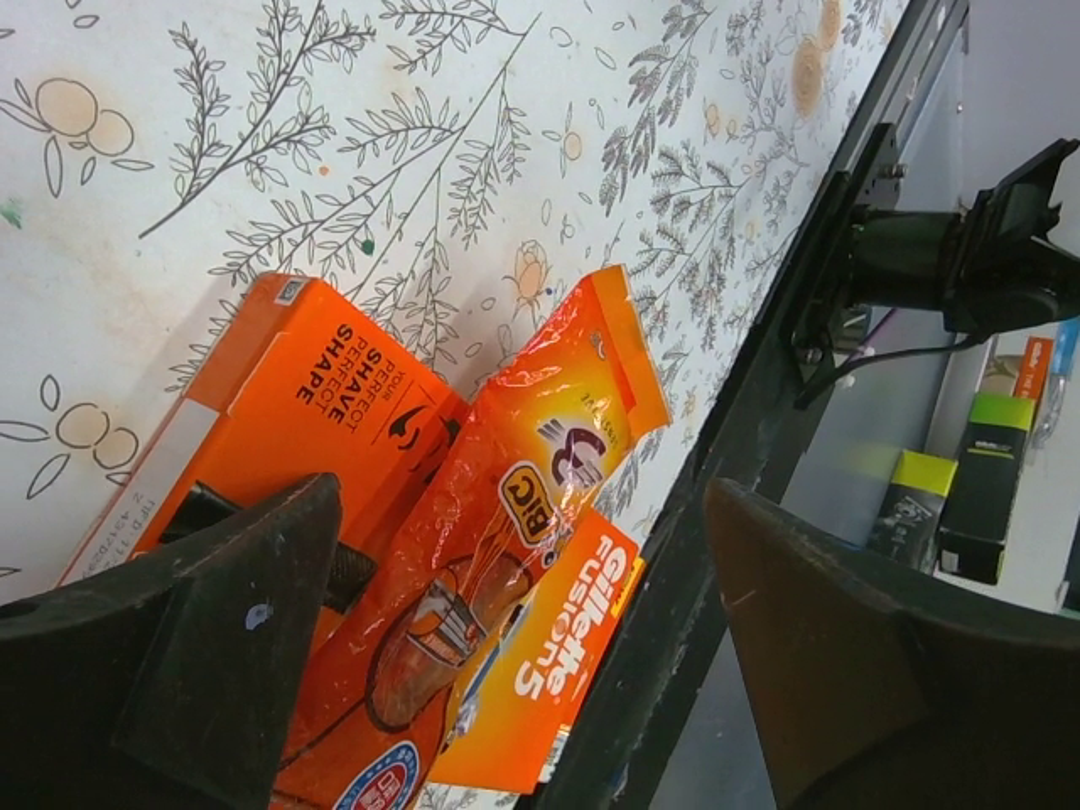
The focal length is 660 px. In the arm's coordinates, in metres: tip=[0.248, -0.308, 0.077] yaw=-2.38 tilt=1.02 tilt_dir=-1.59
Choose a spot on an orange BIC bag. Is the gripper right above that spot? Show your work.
Orange BIC bag: pixel (552, 422)
Where the gripper would land: (478, 478)
Error right in the image ~ 0.030 m
Error up in the image ~ 0.007 m
Image right, in the arm's axes = (cos(yaw), sin(yaw)) = (cos(-2.38), sin(-2.38)) = (-0.724, -0.690)
Image up, in the arm's axes = (-sin(yaw), cos(yaw)) = (0.690, -0.724)
Move = error right * image right + error up * image up = 0.030 * (-0.724, -0.690) + 0.007 * (0.690, -0.724) = (-0.017, -0.026) m
Goal = tip + move = (0.248, -0.308) + (-0.017, -0.026) = (0.231, -0.334) m
Length of the move = sqrt((-0.017)**2 + (-0.026)**2) = 0.031 m
Lined up (within 0.02 m)? 0.031 >= 0.02, so no
